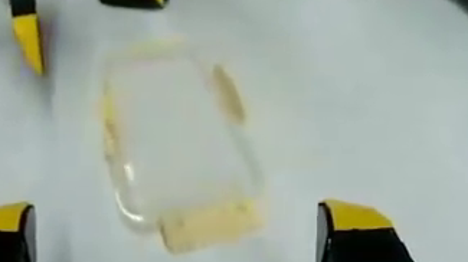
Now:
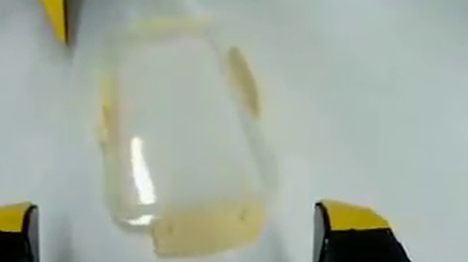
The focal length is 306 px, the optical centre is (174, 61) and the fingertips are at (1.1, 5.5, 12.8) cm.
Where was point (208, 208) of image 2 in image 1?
[209, 205]
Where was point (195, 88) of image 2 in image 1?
[184, 103]
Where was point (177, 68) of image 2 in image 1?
[166, 87]
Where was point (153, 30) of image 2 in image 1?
[140, 54]
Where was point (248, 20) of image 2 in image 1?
[227, 41]
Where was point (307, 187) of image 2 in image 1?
[297, 185]
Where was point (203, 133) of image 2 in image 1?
[196, 141]
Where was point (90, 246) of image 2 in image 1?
[92, 247]
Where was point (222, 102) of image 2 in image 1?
[210, 114]
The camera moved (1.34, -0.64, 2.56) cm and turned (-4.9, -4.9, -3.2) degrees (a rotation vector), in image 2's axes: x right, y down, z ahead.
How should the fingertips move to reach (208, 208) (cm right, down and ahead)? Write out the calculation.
Match in image 1: (209, 205)
Lens distortion: noticeable, but triangulation still works here
With the camera's turn undone = (209, 205) rotated by (4.9, 4.9, 3.2) degrees = (227, 178)
Shift in y = 178 − 208 = -30 px
Pixels from centre = 178 − 61 = 117 px
Depth = (focal length × move down − pixels from centre × move ahead) ÷ shift = (306 × (-0.64) − 117 × 2.56) ÷ (-30) = (-195.84 − 299.52) ÷ (-30) = -495.36 ÷ (-30) = 16.5 cm
Right of the camera ≈ 2.0 cm
Down from the camera ≈ 8.7 cm
From the fingertips = (right, down, depth) − fingertips = (2.0, 8.7, 16.5) − (1.1, 5.5, 12.8) = (0.9, 3.2, 3.7) cm
Would the fingertips close on that exact spot? no
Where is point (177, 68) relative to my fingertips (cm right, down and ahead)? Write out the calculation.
Match in image 1: (166, 87)
Lens distortion: small
With the camera's turn undone = (166, 87) rotated by (4.9, 4.9, 3.2) degrees = (191, 61)
Shift in x = 191 − 177 = 14 px
Pixels from centre = 191 − 174 = 17 px
Depth = (focal length × move right − pixels from centre × move ahead) ÷ shift = (306 × 1.34 − 17 × 2.56) ÷ 14 = (410.04 − 43.52) ÷ 14 = 366.52 ÷ 14 = 26.2 cm
Right of the camera = (x − centre x) × depth ÷ focal length = (177 − 174) × 26.2 ÷ 306 = 0.3 cm
Down from the camera = (y − centre y) × depth ÷ focal length = (68 − 61) × 26.2 ÷ 306 = 0.6 cm
From the fingertips = (right, down, depth) − fingertips = (0.3, 0.6, 26.2) − (1.1, 5.5, 12.8) = (-0.8, -4.9, 13.4) cm
Would the fingertips close on that exact spot? no
